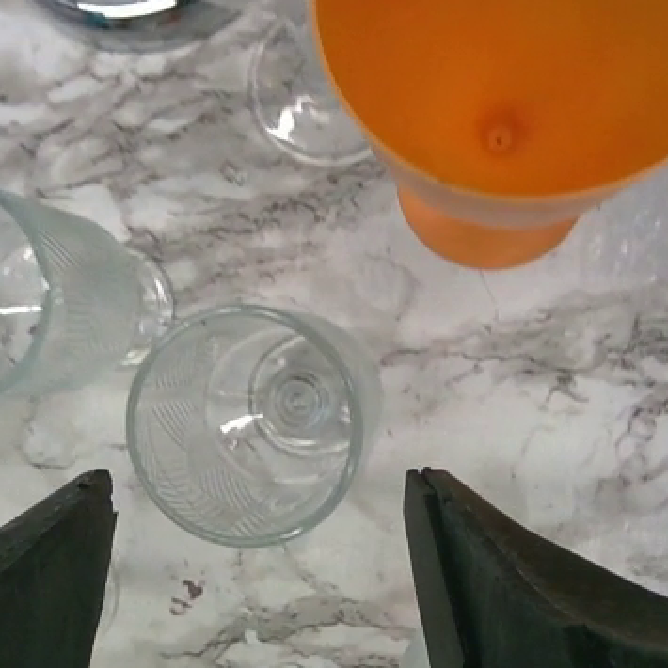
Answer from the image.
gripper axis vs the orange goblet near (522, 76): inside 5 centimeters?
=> no
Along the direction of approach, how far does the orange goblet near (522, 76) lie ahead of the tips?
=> 12.8 centimeters
